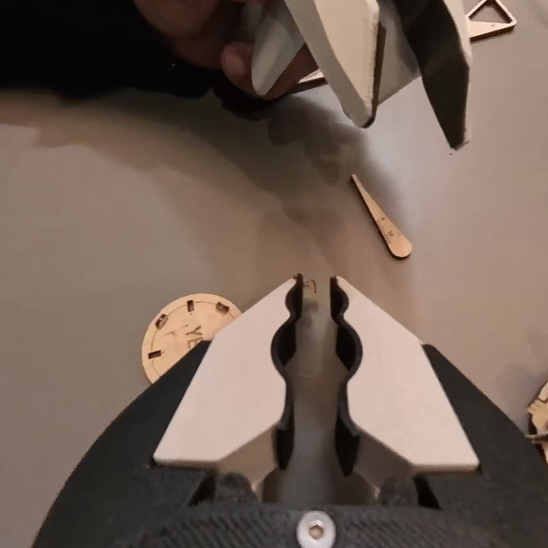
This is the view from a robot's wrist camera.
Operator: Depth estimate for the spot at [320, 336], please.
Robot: About 15.7 cm
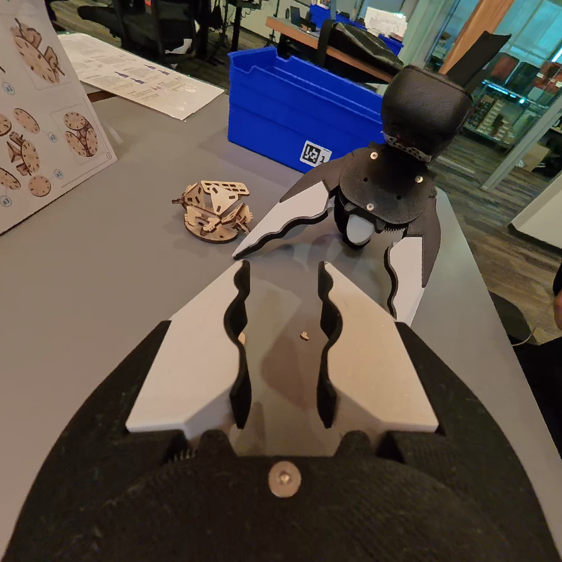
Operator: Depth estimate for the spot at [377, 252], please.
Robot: About 34.1 cm
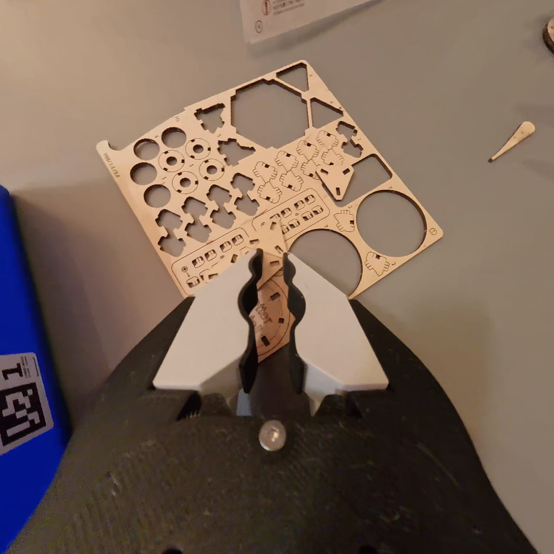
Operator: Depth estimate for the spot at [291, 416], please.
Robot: About 14.1 cm
